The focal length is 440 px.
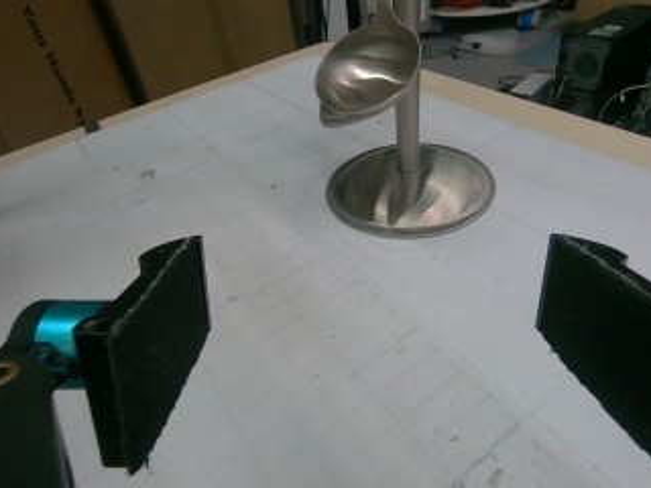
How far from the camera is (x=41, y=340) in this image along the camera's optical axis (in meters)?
0.07

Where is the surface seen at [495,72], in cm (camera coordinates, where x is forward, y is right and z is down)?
(210.5, 81.4, -82.4)

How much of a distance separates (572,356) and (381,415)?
166 mm

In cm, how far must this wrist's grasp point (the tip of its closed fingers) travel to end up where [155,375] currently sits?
5.6

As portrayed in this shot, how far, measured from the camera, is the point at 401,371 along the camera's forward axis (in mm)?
257

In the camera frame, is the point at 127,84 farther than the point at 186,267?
Yes

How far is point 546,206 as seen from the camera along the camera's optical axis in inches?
13.77

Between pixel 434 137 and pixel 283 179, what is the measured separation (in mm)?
163

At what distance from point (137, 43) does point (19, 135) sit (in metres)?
0.58

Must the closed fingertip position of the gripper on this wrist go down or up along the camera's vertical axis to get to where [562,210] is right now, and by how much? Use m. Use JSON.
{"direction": "up", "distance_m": 0.033}

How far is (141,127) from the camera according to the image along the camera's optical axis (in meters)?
0.58

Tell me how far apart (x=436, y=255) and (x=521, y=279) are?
0.198 feet

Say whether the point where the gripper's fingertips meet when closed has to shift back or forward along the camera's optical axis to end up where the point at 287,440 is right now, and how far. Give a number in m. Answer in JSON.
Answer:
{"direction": "forward", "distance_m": 0.123}

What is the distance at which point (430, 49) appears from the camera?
2.44 m

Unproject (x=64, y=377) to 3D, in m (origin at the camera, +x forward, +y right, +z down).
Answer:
(0.067, -0.040, 0.020)

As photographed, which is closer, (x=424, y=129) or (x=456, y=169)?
(x=456, y=169)

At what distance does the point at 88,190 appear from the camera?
0.47 metres

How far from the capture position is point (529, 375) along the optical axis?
244 mm

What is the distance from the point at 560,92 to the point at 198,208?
152.3cm

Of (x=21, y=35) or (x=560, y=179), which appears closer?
(x=560, y=179)

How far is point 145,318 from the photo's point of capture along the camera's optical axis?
0.07m

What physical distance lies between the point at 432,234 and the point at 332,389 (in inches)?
5.83

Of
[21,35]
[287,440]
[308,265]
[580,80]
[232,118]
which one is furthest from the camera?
[580,80]

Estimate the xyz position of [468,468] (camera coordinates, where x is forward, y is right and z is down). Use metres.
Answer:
(0.212, 0.069, 0.108)

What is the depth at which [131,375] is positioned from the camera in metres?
0.07

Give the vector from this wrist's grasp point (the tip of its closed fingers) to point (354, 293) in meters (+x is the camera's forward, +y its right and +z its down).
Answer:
(0.196, 0.011, 0.028)

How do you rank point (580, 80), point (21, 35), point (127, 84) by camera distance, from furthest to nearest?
point (127, 84)
point (580, 80)
point (21, 35)
